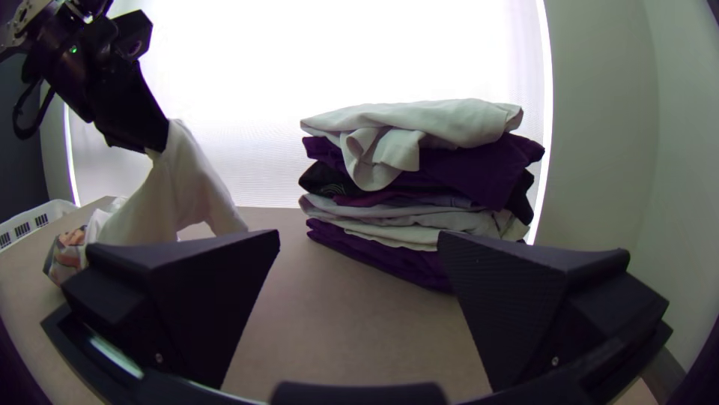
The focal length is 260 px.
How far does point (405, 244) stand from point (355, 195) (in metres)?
0.11

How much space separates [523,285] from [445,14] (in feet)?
2.30

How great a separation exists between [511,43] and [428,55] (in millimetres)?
273

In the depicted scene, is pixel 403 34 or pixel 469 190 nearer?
pixel 469 190

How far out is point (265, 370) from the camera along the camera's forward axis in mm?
167

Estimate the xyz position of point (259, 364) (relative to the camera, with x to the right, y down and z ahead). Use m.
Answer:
(-0.092, 0.175, 0.173)

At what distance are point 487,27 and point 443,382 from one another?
764 millimetres

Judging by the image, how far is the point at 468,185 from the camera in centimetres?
24.2

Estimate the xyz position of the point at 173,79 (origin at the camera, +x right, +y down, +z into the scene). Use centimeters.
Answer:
(-55.3, -27.5, 57.7)

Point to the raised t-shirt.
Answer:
(176, 187)

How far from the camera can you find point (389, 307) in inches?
10.24

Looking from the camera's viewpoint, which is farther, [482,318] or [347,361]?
[347,361]

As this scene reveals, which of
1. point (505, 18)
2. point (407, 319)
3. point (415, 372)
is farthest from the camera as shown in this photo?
point (505, 18)

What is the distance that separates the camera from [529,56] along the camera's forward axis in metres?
0.58

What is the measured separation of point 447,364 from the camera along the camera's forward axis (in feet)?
0.56

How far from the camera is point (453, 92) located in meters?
0.61

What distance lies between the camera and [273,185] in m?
0.65

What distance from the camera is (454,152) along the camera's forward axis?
25.7cm
